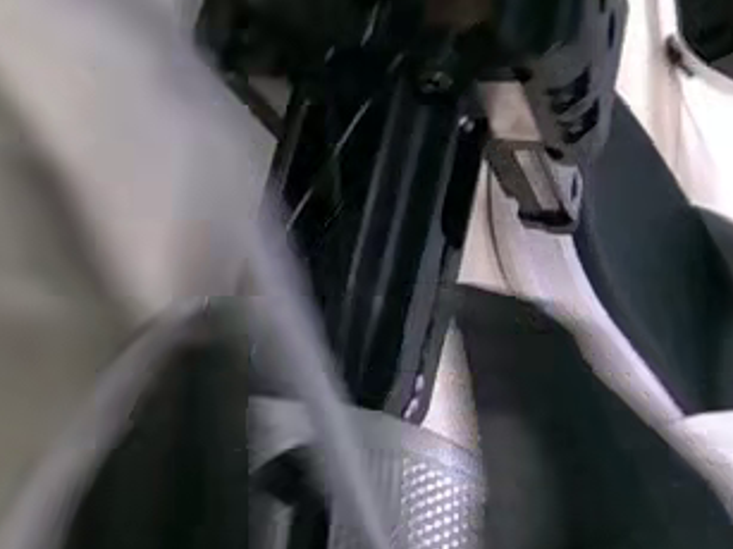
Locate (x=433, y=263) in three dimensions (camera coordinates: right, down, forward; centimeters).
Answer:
(0.8, -0.1, 11.7)

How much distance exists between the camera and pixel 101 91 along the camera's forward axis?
0.17 meters

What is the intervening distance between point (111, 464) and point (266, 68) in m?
0.07

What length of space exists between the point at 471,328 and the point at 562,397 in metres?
0.02

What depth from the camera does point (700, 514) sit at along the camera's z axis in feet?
0.25

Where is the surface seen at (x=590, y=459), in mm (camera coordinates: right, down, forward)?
(18, 15, 78)

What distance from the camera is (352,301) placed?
112mm

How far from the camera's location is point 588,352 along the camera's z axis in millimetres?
100

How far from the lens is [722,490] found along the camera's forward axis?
0.08 metres

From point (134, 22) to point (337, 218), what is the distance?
0.303 ft

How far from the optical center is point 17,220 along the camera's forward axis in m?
0.15

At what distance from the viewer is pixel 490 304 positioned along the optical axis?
11.1cm

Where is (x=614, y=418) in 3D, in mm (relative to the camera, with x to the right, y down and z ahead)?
(21, 13, 83)

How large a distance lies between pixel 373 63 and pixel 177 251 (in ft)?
0.26

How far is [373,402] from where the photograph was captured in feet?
0.35

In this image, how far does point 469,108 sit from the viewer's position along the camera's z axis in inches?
4.84

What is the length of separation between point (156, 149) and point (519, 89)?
8.7cm
